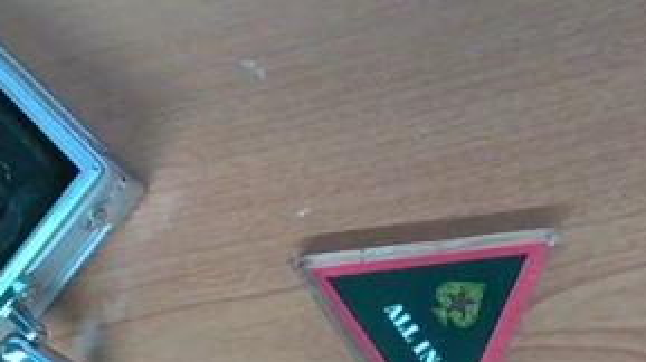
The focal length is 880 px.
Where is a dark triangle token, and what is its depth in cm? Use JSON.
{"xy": [423, 311], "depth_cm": 22.7}
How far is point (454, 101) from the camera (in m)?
0.236
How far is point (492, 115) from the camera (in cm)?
23.2
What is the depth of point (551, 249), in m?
0.220
